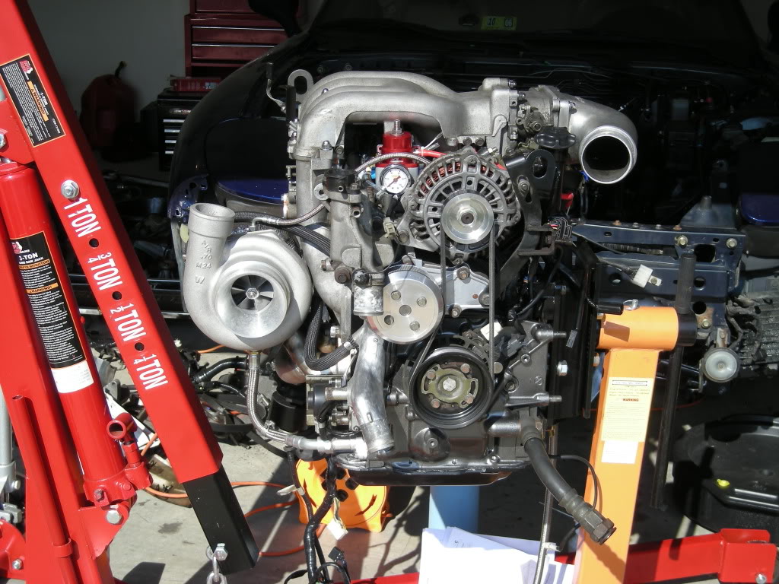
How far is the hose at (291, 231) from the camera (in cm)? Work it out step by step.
Edge pixels: (235, 224), (329, 244)
Real size ≈ 14.3 cm
Size in the image = √((329 - 235)² + (244 - 224)²) = 96 px
Focal length ≈ 1370 px
Depth = focal length · real size / size in the image = 1370 · 14.3 / 96 = 204.1 cm
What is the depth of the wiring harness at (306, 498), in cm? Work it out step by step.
Edge pixels: (289, 451), (309, 572)
Real size ≈ 18.6 cm
Size in the image = √((309 - 289)² + (572 - 451)²) = 123 px
Depth = focal length · real size / size in the image = 1370 · 18.6 / 123 = 207.2 cm
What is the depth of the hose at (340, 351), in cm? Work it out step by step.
Edge pixels: (318, 302), (355, 348)
Real size ≈ 8.6 cm
Size in the image = √((355 - 318)² + (348 - 302)²) = 59 px
Depth = focal length · real size / size in the image = 1370 · 8.6 / 59 = 199.7 cm
